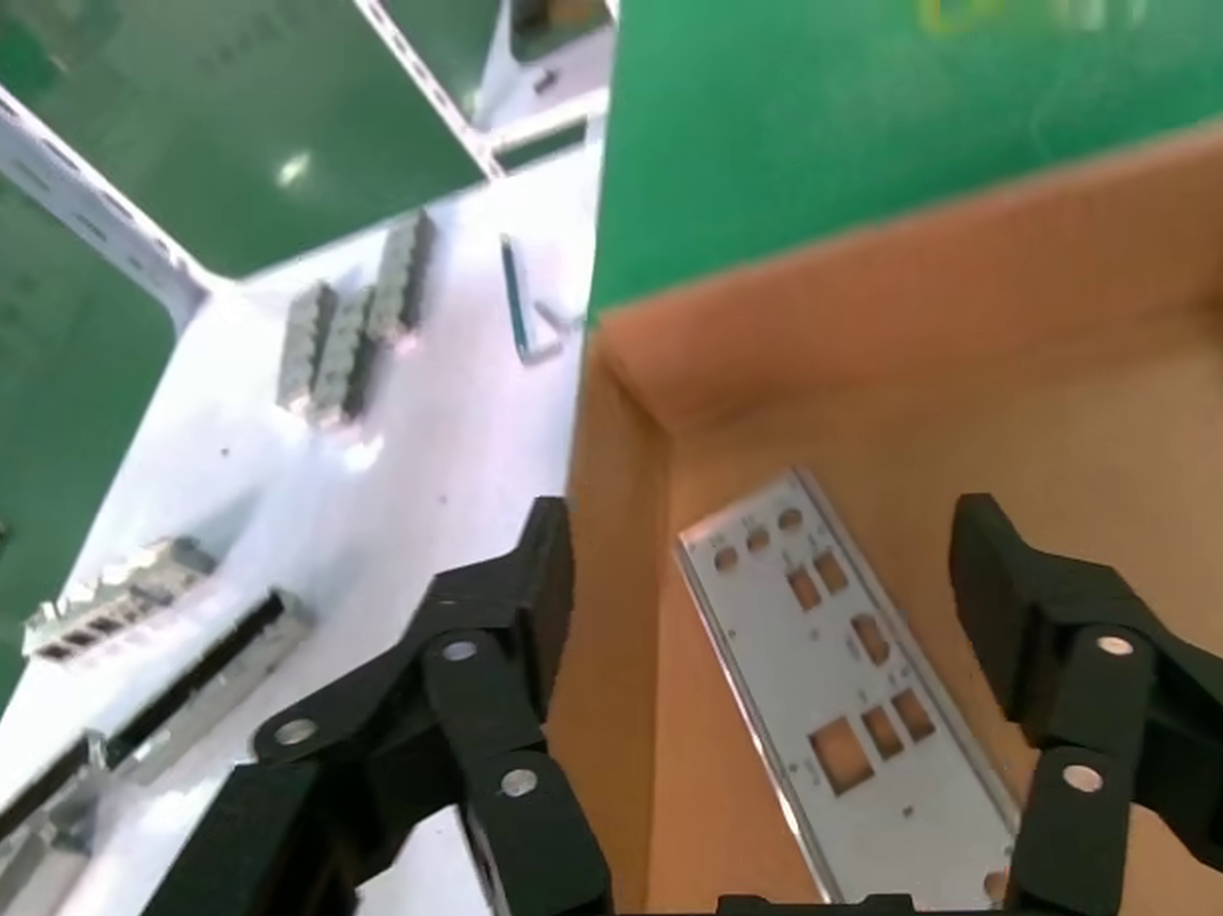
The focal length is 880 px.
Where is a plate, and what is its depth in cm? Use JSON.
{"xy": [843, 684], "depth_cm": 22.1}
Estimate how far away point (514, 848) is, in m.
0.085
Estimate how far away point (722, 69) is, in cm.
39.6
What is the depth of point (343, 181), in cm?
209.0
